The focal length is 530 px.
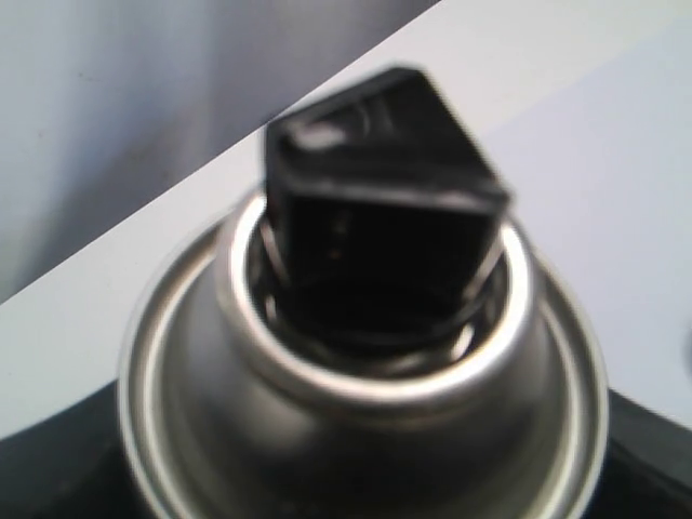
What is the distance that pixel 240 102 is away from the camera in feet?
1.993

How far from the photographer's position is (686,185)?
11.43 inches

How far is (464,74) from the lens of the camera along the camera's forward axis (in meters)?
0.394

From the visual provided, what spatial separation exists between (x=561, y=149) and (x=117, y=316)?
334mm

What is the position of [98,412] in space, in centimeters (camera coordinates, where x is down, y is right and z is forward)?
(2.6, -3.6, 7.8)

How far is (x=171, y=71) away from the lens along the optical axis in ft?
1.784

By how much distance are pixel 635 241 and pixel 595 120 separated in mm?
87

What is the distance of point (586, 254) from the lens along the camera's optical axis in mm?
292

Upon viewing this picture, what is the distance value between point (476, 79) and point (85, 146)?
1.286 ft

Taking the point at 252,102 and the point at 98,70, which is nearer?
the point at 98,70

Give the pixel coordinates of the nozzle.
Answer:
(378, 205)

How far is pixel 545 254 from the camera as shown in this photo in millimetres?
301

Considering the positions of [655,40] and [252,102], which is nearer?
[655,40]

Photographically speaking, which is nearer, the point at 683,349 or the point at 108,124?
the point at 683,349

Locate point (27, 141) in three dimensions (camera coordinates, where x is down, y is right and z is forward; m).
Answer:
(-0.091, -0.303, 0.515)

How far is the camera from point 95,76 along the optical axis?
1.666ft

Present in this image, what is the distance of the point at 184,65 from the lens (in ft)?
1.794

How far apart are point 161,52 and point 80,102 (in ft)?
0.298
